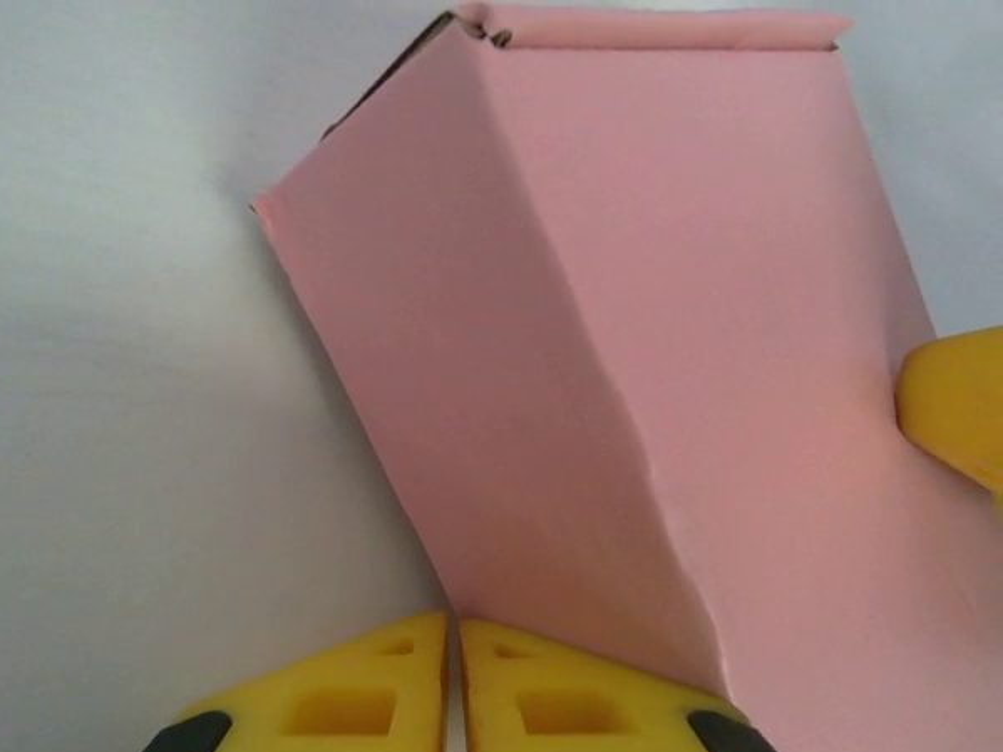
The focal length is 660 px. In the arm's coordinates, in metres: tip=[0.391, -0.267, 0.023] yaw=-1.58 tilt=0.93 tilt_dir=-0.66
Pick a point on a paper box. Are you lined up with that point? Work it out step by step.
Paper box: at (591, 255)
Going straight down, the gripper lands at: (475, 645)
Offset right in the picture ≈ -0.010 m, ignoring height (the point only appears right of the landing spot because of the viewpoint)
Offset up in the picture ≈ 0.044 m
Picture right, in the arm's axes = (cos(yaw), sin(yaw)) = (cos(-1.58), sin(-1.58)) = (-0.009, -1.000)
Picture up, in the arm's axes = (-sin(yaw), cos(yaw)) = (1.000, -0.009)
Move = offset right · picture right + offset up · picture up = -0.010 · (-0.009, -1.000) + 0.044 · (1.000, -0.009) = (0.044, 0.010) m
New position = tip + move = (0.391, -0.267) + (0.044, 0.010) = (0.435, -0.257) m
Distance to move = √(0.044² + 0.010²) = 0.045 m
Lined up (within 0.02 m)? 0.045 ≥ 0.02, so no
